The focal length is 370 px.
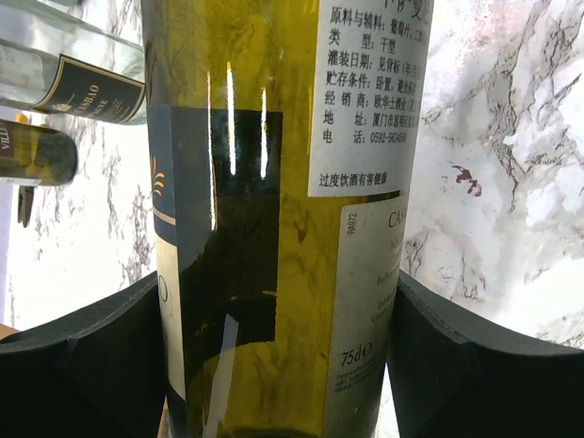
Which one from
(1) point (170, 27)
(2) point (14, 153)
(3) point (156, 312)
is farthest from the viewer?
(2) point (14, 153)

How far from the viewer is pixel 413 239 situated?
0.26m

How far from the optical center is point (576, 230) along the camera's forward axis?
21.0 cm

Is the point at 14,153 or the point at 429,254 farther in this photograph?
the point at 14,153

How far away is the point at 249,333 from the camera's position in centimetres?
8.3

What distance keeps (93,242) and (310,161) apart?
464mm

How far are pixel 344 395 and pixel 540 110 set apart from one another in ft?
0.70

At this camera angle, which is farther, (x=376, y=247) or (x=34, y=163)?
(x=34, y=163)

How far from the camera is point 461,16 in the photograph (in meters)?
0.24

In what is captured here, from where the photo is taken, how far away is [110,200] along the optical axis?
1.447 ft

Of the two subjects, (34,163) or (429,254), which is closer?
(429,254)

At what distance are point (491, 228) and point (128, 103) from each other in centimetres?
32.9

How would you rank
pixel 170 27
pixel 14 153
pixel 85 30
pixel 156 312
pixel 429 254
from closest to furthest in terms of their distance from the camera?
pixel 170 27, pixel 156 312, pixel 429 254, pixel 85 30, pixel 14 153

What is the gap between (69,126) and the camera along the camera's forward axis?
48.5 centimetres

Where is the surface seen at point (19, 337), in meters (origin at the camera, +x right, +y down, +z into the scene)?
(-0.056, 0.024, 0.076)

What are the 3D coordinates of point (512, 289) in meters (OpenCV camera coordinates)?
(0.139, 0.044, 0.227)

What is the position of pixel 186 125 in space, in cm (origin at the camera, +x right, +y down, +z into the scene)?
(-2.2, -1.9, 7.6)

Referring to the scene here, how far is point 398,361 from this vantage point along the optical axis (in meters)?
0.11

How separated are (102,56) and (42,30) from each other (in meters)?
0.05

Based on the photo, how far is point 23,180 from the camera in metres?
0.44

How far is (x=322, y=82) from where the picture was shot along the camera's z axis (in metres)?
0.07

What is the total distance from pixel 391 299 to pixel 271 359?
0.04 metres

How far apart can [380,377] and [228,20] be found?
0.329ft
